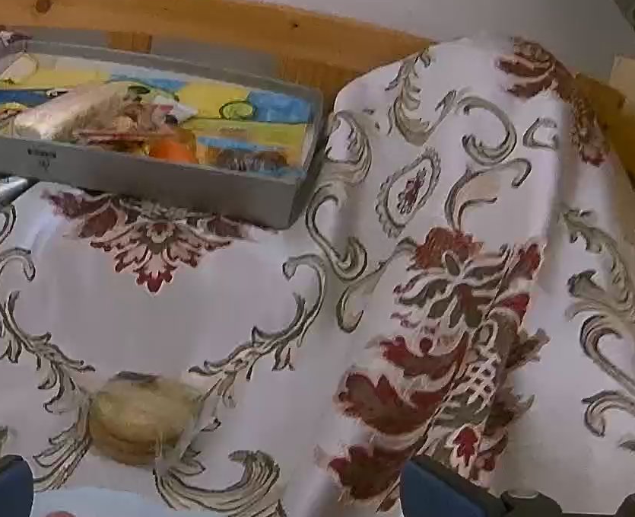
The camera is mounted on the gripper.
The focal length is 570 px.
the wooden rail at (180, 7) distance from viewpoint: 0.562 m
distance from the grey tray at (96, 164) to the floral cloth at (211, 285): 0.129 m
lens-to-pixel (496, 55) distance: 0.452 m
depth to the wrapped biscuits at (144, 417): 0.240 m
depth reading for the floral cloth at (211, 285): 0.324 m
